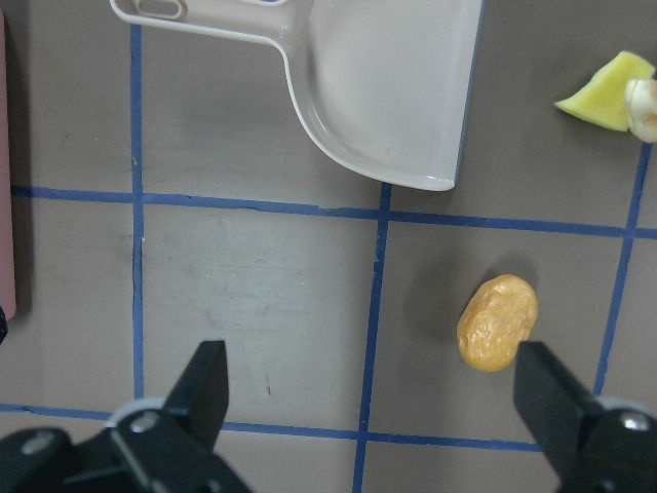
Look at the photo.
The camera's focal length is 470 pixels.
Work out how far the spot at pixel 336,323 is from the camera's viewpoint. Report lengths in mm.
470mm.

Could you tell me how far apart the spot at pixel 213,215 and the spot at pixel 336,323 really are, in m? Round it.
0.16m.

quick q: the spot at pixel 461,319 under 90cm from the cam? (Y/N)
Y.

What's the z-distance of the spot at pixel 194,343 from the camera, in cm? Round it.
47cm.

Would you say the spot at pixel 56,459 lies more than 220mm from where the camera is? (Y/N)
N.

